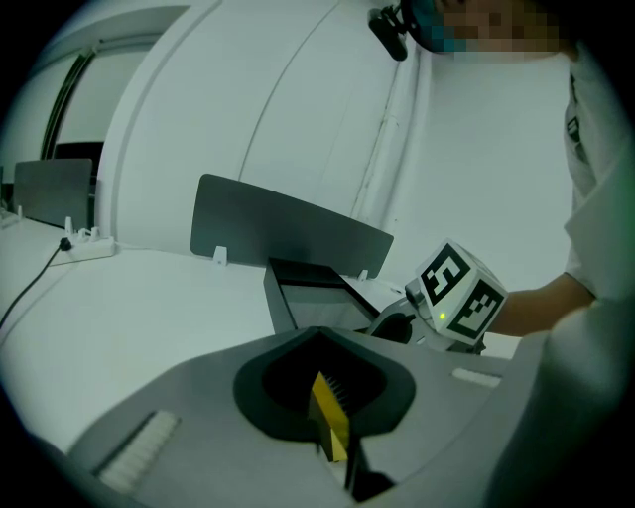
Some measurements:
measured depth of the dark partition at [288, 223] (centimetres): 46.4
distance camera to the surface at [307, 304] (centimetres): 28.0
the surface at [200, 242] distance to camera (centimetres): 36.9
3D dist the surface at [346, 319] to the dark partition at [288, 223] (centimetres): 33.1
foreground pick, the surface at [189, 340] vs the surface at [249, 232]: surface at [189, 340]
the surface at [201, 274] depth (from camera) (centimetres): 33.3
closer to viewer the surface at [401, 348] vs the surface at [346, 319]: surface at [401, 348]
